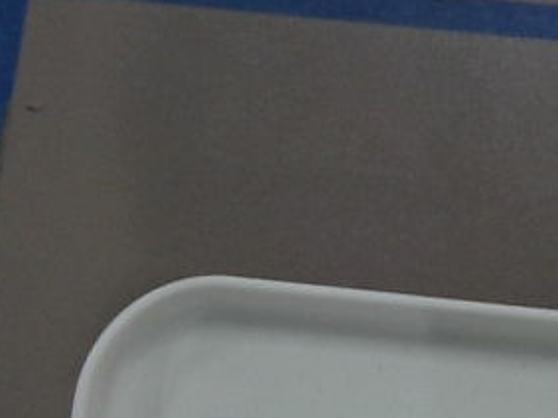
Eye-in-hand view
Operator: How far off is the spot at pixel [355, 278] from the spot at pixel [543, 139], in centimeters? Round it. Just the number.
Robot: 6
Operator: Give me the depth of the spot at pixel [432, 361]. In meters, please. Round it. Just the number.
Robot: 0.23
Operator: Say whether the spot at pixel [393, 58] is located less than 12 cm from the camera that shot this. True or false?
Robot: false
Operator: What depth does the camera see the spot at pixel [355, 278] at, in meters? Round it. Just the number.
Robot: 0.24
